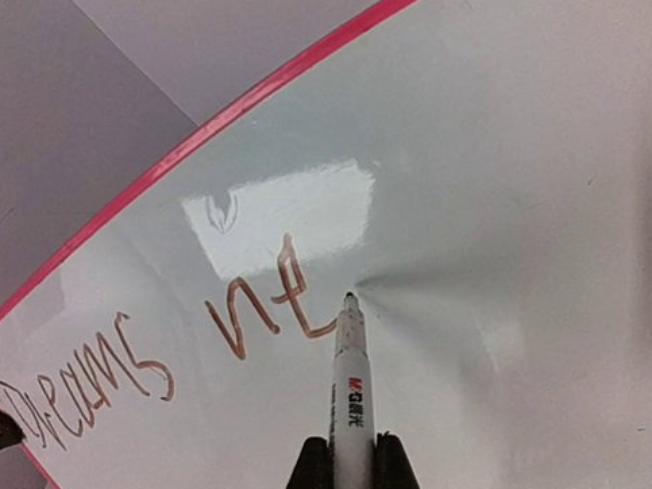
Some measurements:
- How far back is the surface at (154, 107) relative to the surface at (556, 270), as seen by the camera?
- The difference in camera distance, the surface at (154, 107) minus the surface at (556, 270), is 648 mm.
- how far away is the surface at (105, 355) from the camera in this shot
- The estimated depth of the surface at (105, 355) from the camera is 197 mm.
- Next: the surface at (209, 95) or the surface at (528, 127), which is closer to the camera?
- Depth-wise, of the surface at (209, 95) and the surface at (528, 127), the nearer is the surface at (528, 127).
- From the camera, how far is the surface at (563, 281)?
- The camera sees the surface at (563, 281) at a depth of 137 mm.
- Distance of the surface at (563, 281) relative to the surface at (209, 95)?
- The distance of the surface at (209, 95) from the surface at (563, 281) is about 711 mm.
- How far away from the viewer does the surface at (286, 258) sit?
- Seen from the camera, the surface at (286, 258) lies at a depth of 158 mm.
